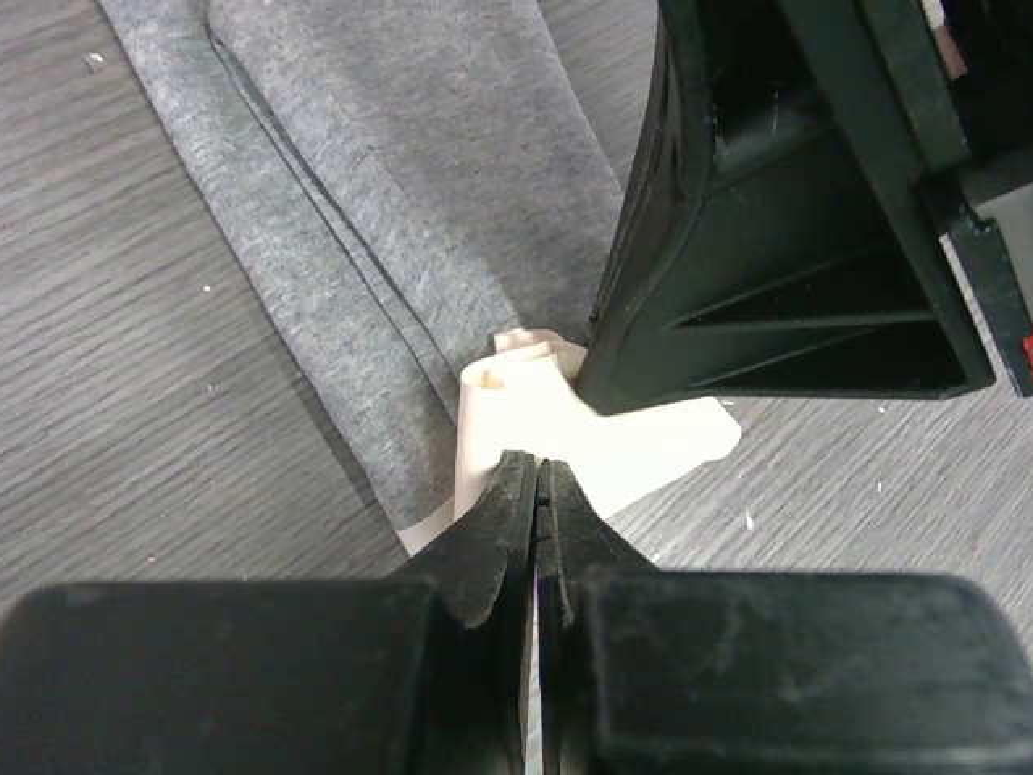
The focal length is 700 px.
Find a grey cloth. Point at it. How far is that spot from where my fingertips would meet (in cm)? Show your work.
Where the fingertips would meet: at (533, 475), depth ≈ 14.9 cm
Grey cloth: at (381, 136), depth ≈ 15.4 cm
Ahead = object depth − fingertip depth = 15.4 − 14.9 = 0.5 cm
Right of the fingertips ≈ -3.4 cm
Down from the fingertips ≈ -7.5 cm
Total distance = √(ahead² + right² + down²) = √(0.5² + (-3.4)² + (-7.5)²) = 8.2 cm
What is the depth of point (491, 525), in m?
0.104
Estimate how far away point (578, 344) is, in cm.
16.8
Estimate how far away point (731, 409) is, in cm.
19.3
